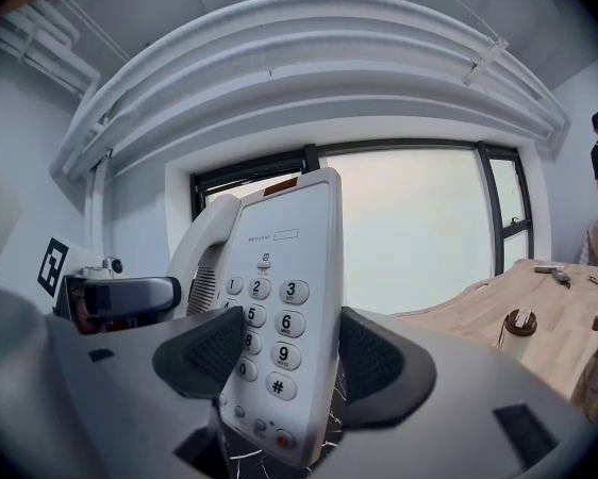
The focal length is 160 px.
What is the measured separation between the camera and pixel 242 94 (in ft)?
2.209

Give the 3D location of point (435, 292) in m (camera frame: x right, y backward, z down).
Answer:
(1.073, -1.024, 0.421)

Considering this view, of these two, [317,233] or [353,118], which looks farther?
[353,118]

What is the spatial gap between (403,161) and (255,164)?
43.75 inches

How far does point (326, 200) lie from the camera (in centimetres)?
10.5

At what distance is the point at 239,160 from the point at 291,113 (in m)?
0.491

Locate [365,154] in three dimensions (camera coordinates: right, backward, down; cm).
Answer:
(49.6, -105.5, -62.0)

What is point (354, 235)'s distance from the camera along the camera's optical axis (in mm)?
1074

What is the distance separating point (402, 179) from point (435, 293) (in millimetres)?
919

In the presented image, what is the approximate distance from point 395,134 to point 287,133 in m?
0.766

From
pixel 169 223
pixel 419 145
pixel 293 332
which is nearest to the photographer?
pixel 293 332

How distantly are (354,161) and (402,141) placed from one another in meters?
0.422

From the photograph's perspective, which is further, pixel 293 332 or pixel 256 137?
pixel 256 137

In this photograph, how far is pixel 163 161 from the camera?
797 millimetres

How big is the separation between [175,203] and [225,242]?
108.5 centimetres

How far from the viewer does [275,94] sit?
28.65 inches

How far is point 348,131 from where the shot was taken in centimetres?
86.1

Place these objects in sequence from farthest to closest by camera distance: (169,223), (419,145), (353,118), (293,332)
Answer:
1. (419,145)
2. (169,223)
3. (353,118)
4. (293,332)

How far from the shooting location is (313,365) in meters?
0.077

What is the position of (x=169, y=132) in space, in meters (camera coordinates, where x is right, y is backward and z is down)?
(-0.870, -0.767, -0.718)

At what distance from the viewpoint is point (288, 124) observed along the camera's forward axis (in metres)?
0.742

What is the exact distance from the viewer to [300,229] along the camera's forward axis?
0.347 ft
